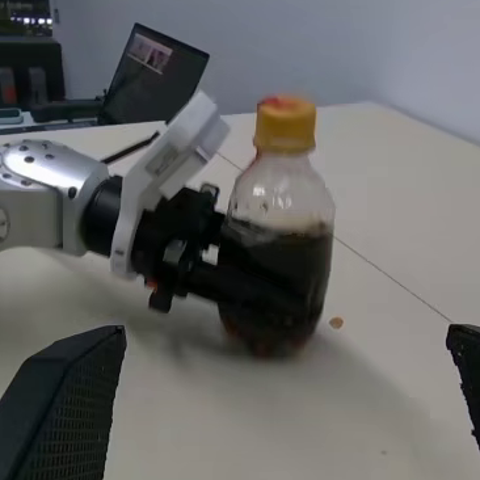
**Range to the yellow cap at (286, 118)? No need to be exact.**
11 inches.

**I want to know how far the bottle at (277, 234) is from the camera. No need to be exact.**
11 inches.

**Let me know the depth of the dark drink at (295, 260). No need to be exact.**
12 inches.

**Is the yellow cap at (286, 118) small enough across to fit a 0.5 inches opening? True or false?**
False.

